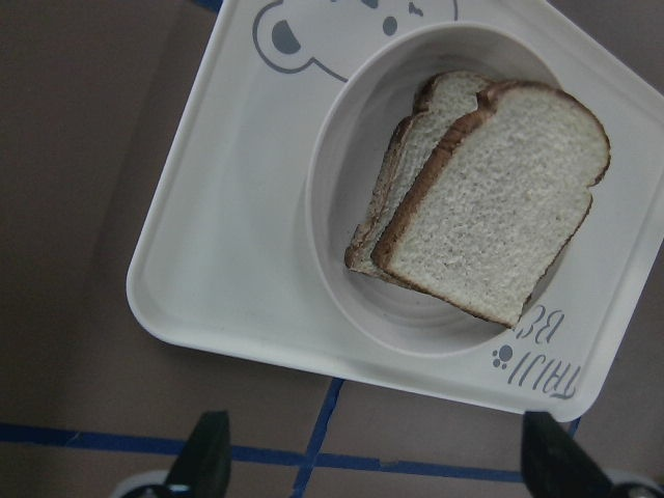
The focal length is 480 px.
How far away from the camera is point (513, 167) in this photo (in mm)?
263

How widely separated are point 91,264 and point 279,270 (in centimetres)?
9.6

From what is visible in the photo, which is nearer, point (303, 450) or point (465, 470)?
point (303, 450)

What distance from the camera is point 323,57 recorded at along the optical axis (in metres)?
0.259

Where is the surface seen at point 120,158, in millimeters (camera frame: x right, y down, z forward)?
(-103, -45, 232)

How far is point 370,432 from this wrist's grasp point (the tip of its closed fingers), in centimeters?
18.1

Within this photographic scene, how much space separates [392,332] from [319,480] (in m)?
0.110

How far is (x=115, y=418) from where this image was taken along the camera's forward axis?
25.7cm

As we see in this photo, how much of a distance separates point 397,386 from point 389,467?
69 mm

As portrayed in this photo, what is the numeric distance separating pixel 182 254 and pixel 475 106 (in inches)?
6.86

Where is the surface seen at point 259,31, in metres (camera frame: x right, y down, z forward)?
(-0.038, -0.111, 0.243)

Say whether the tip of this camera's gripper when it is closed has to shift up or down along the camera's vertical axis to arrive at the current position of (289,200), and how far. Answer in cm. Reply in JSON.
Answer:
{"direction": "up", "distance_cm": 8.6}

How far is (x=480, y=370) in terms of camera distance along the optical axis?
0.356 metres

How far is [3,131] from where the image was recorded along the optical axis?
211 mm

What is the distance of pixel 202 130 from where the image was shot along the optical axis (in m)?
0.242

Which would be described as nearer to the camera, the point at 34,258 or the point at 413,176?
the point at 34,258

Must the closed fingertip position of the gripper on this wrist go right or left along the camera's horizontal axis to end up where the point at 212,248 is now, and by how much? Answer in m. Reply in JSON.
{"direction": "left", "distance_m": 0.078}

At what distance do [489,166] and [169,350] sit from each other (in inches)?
7.84

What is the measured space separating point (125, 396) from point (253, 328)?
76 millimetres

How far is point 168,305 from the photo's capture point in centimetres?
25.3

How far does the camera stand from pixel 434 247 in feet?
0.881

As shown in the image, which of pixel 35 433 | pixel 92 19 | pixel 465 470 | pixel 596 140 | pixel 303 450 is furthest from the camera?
pixel 465 470

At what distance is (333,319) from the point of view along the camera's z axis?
0.971 ft

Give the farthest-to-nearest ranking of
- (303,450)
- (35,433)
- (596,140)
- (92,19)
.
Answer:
(303,450), (596,140), (35,433), (92,19)

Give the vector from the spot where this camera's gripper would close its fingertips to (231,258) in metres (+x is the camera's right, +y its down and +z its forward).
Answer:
(-0.068, -0.053, 0.102)

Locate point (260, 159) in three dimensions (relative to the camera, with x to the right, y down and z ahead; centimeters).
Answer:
(-3.9, -4.9, 25.7)

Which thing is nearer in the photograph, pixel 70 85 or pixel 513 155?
pixel 70 85
